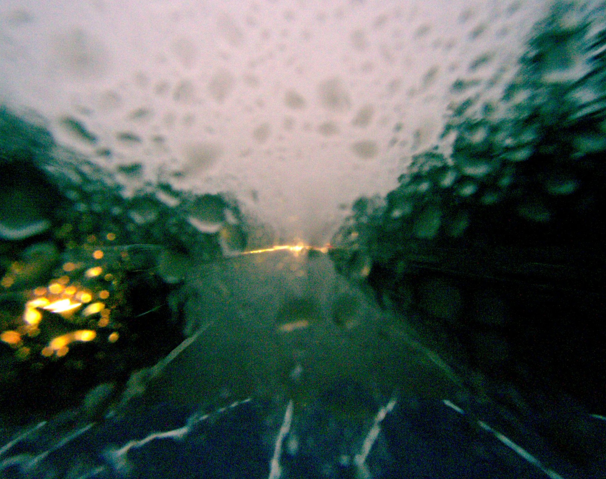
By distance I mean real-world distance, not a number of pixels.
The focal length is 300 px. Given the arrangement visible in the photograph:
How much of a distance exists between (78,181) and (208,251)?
60.9 ft

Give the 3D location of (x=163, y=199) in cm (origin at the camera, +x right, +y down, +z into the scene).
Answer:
(-2189, -623, 4642)

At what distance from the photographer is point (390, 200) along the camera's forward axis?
3129 inches

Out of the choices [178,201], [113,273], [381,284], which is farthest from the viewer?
[178,201]

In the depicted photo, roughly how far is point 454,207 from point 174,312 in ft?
185

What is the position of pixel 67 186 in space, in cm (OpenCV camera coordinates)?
(-2855, -637, 3568)

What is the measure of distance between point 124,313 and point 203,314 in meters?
2.75

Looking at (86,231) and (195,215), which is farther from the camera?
(195,215)

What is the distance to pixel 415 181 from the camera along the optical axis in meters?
68.3

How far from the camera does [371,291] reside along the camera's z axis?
10.6 meters

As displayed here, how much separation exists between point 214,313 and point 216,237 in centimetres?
4778

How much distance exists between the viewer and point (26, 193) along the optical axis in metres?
39.7

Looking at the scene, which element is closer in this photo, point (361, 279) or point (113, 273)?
point (113, 273)

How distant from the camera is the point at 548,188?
33415 millimetres

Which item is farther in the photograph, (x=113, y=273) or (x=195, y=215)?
(x=195, y=215)

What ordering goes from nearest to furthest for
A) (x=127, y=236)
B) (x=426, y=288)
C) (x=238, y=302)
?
1. (x=238, y=302)
2. (x=426, y=288)
3. (x=127, y=236)

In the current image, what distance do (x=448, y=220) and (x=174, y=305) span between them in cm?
5856

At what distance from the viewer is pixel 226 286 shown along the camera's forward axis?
1232cm

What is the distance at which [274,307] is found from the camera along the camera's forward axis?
316 inches

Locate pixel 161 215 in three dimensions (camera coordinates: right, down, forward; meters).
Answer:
(-21.83, -3.67, 45.64)

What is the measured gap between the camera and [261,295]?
1011cm

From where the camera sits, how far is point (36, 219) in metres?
40.5

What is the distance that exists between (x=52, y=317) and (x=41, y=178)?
160 feet
